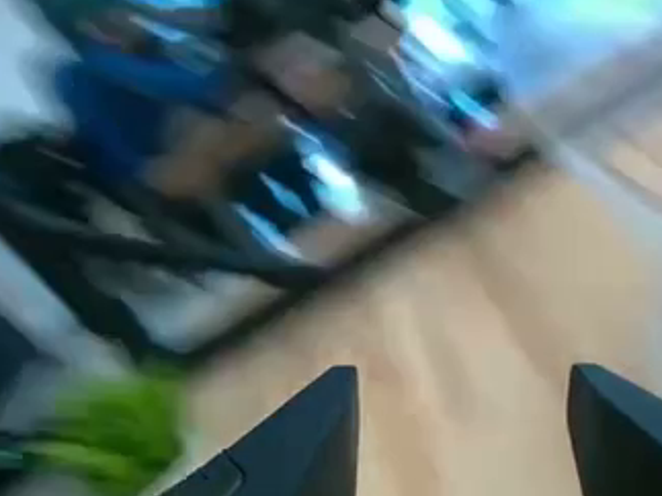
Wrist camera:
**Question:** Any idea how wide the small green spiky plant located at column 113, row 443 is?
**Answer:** I'd say 9.2 cm.

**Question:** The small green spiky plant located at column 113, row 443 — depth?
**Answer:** Somewhere near 48.0 cm.

